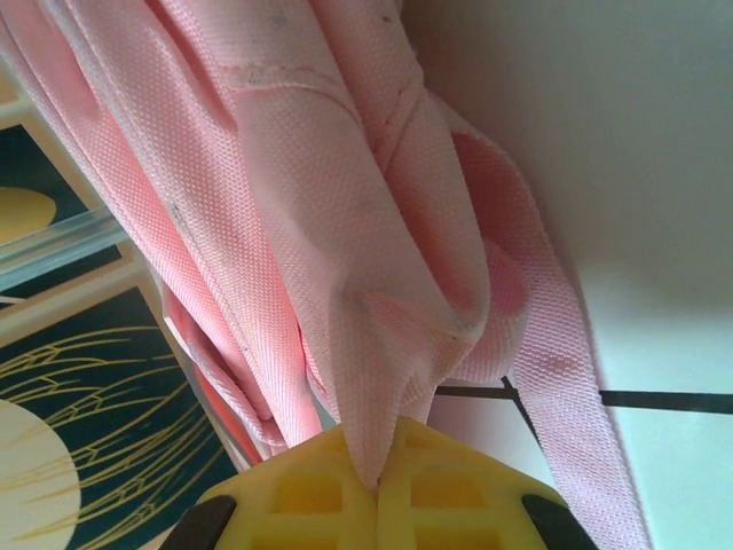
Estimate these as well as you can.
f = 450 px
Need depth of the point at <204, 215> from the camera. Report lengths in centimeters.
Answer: 9.6 cm, roughly.
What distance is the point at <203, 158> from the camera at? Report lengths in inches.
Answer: Depth: 3.6 in.
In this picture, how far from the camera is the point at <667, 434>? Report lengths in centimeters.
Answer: Around 9.0 cm.
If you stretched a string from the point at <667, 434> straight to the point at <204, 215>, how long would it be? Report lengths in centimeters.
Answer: That's roughly 10.5 cm.
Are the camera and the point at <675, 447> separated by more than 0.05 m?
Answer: Yes.
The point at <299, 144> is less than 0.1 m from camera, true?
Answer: Yes.
